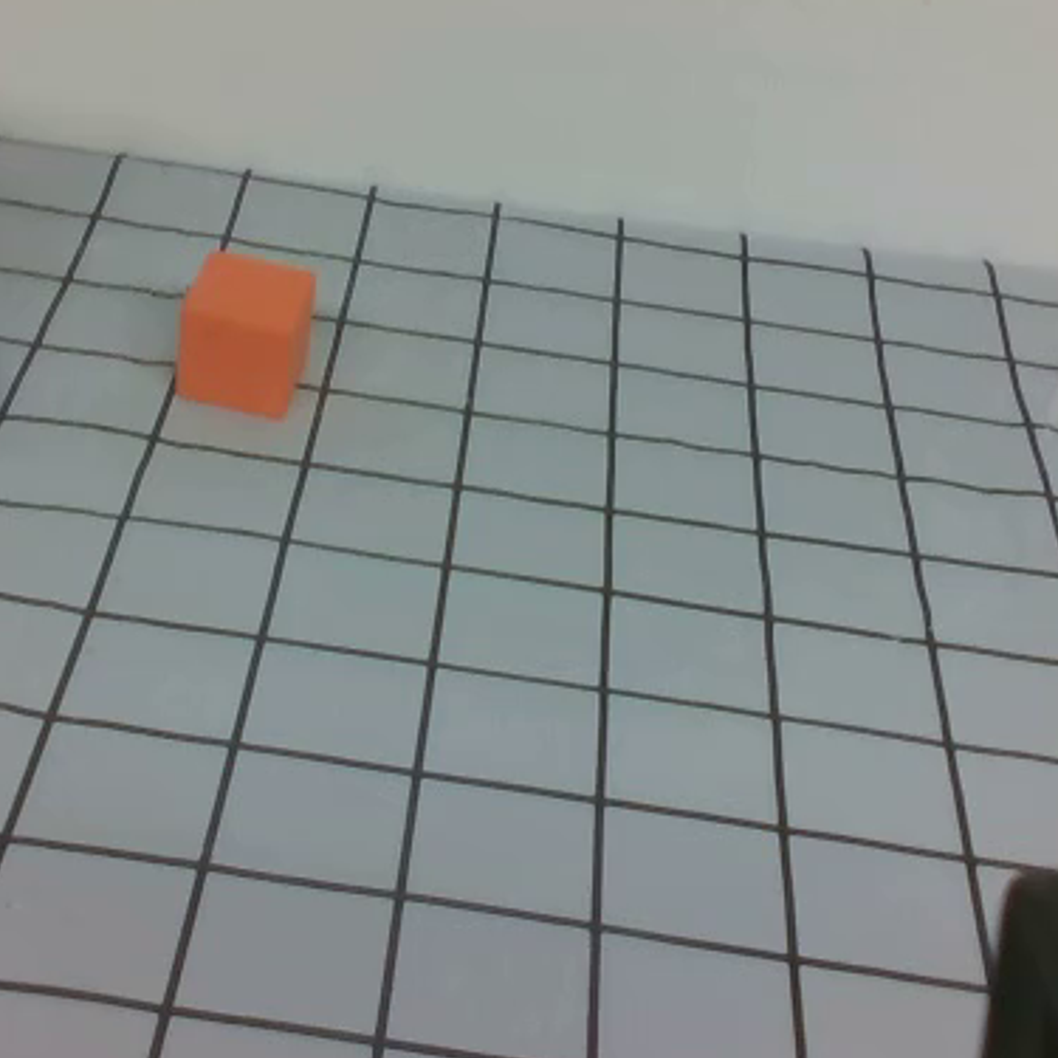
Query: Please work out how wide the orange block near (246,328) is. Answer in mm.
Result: 42 mm.
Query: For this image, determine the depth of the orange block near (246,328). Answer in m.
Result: 0.543 m.
